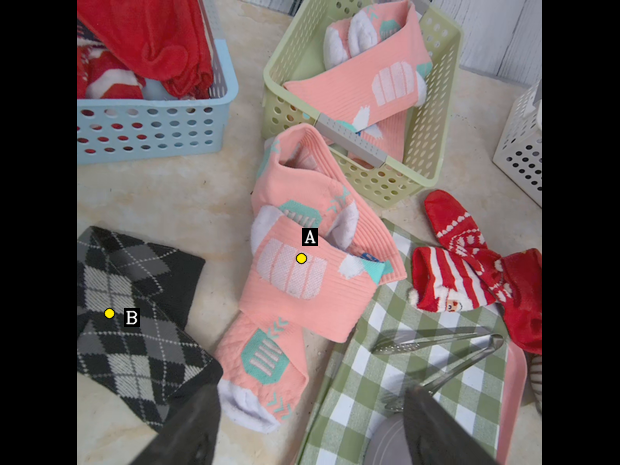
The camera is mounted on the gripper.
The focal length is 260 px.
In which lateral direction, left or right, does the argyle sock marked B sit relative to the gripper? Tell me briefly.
Left!
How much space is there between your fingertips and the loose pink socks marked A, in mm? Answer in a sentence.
I'd put it at 136mm.
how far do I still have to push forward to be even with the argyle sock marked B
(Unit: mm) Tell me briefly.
Approximately 107mm.
